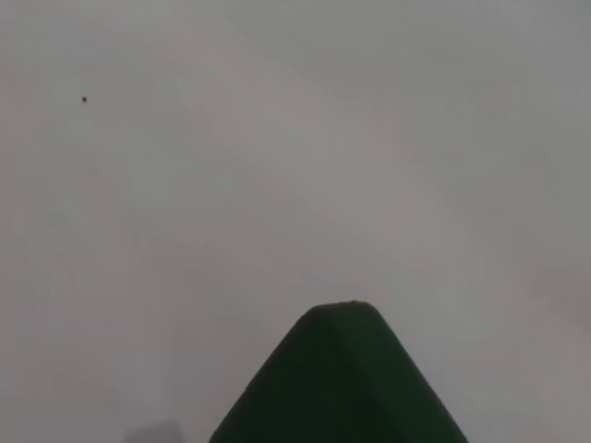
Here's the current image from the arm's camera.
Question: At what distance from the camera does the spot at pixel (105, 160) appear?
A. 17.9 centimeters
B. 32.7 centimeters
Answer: B. 32.7 centimeters

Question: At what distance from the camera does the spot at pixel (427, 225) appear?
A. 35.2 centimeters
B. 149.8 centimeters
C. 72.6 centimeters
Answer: A. 35.2 centimeters

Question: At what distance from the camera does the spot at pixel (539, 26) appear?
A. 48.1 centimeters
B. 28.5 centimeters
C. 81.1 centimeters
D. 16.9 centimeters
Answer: A. 48.1 centimeters

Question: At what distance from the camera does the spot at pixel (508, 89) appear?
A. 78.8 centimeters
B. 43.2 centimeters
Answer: B. 43.2 centimeters

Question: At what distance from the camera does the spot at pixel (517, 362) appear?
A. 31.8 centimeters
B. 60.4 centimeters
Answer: A. 31.8 centimeters

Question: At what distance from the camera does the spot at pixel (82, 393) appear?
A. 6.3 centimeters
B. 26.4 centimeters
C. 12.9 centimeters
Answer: B. 26.4 centimeters

